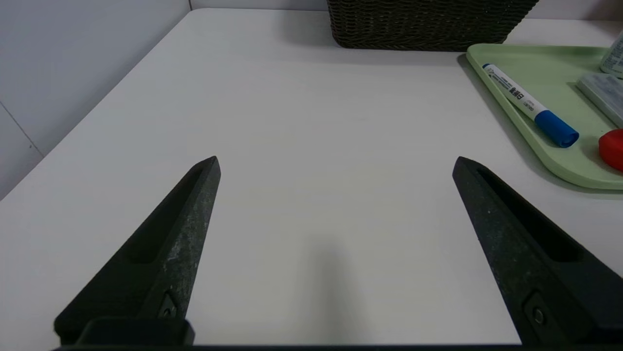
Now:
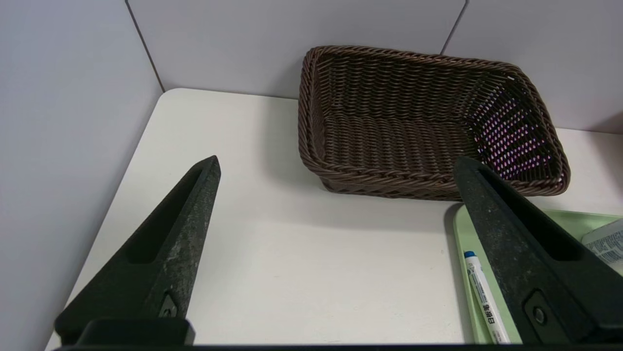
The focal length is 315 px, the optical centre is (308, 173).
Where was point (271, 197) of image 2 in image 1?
[291, 51]
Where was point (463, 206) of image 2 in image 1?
[474, 46]
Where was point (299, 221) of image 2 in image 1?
[318, 62]
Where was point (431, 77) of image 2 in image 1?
out of view
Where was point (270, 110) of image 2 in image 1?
[287, 15]
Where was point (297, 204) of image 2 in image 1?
[316, 54]
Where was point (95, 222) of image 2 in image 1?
[129, 68]
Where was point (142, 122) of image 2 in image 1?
[174, 23]
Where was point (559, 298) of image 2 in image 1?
on the gripper
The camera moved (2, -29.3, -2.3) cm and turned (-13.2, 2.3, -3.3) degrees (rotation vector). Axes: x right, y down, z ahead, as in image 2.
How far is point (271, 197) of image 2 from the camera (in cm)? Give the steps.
Match in image 1: (291, 51)
Lens distortion: small
Corrected for the turn = (291, 51) rotated by (13.2, -2.3, 3.3) degrees = (285, -44)
Disparity in y = -44 - 197 = -241 px
Pixels from centre = -44 - 173 = -217 px
Depth = (focal length * move down - pixels from centre * move ahead) / disparity = (315 * (-29.3) - (-217) * (-2.3)) / (-241) = (-9229.5 - 499.1) / (-241) = -9728.6 / (-241) = 40.4 cm
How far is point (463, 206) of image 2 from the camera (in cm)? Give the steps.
Match in image 1: (474, 46)
Lens distortion: small
Corrected for the turn = (474, 46) rotated by (13.2, -2.3, 3.3) degrees = (488, -33)
Disparity in y = -33 - 206 = -239 px
Pixels from centre = -33 - 173 = -206 px
Depth = (focal length * move down - pixels from centre * move ahead) / disparity = (315 * (-29.3) - (-206) * (-2.3)) / (-239) = (-9229.5 - 473.8) / (-239) = -9703.3 / (-239) = 40.6 cm
